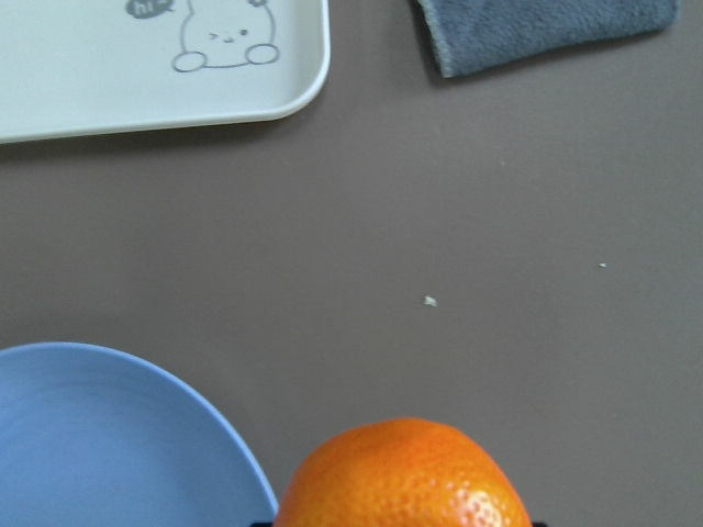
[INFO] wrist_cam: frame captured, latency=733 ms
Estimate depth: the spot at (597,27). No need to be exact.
25 centimetres.
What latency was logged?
733 ms
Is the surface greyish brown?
Yes, the surface is greyish brown.
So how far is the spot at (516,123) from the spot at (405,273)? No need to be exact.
10 centimetres.
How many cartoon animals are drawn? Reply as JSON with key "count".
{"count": 1}
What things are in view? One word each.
Tray, cloth, dish, orange, crumbs
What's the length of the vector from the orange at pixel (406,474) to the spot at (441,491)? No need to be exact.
1 centimetre.
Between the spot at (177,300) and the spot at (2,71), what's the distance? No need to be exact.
18 centimetres.
